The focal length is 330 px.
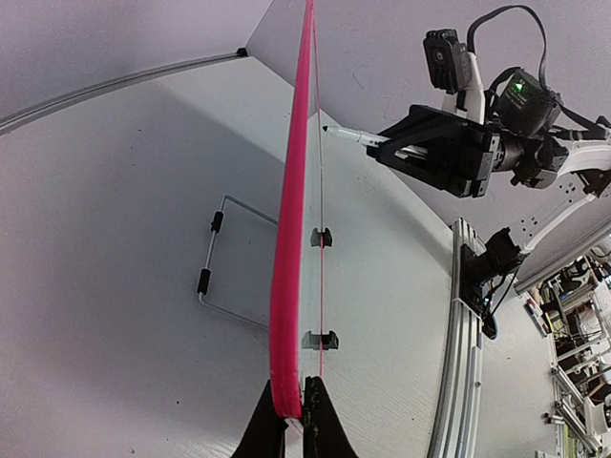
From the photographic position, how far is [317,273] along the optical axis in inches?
17.43

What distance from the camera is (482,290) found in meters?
0.641

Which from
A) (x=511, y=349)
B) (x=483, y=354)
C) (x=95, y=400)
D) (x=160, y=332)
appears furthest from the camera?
(x=511, y=349)

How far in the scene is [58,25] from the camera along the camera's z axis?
29.2 cm

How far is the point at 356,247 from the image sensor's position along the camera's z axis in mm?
524

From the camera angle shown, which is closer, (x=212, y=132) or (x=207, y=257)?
(x=207, y=257)

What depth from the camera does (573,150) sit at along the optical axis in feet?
1.001

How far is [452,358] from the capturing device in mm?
479

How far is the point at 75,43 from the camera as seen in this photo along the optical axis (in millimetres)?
341

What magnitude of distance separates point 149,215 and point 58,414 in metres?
0.237

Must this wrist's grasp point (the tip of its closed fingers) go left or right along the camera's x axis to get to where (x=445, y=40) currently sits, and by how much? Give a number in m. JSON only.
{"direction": "right", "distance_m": 0.121}

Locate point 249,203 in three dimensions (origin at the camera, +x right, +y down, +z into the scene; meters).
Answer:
(-0.067, -0.028, 0.451)

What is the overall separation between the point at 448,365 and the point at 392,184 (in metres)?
0.426

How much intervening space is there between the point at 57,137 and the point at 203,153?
0.215 metres

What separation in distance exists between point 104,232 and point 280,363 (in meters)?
0.317

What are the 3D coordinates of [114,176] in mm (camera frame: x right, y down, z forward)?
(-224, -58, 352)

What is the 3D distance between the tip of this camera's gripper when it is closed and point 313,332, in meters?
0.300

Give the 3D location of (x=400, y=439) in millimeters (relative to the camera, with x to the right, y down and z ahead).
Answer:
(134, 281, 345)

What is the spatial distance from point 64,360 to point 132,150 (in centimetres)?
28.0

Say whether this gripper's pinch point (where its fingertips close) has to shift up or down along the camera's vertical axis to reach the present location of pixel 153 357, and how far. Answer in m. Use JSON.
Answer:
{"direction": "down", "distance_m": 0.073}

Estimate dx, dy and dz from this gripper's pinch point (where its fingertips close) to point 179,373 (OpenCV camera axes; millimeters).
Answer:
(-112, 89, 176)

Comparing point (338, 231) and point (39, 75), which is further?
point (338, 231)

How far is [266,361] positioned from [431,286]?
388 millimetres

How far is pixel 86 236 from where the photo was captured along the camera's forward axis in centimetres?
29.2

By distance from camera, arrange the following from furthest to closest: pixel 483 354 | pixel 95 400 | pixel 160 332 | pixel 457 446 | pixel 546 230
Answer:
1. pixel 483 354
2. pixel 546 230
3. pixel 457 446
4. pixel 160 332
5. pixel 95 400

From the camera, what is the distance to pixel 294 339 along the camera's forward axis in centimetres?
6.5

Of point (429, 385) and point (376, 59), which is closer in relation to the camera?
point (429, 385)
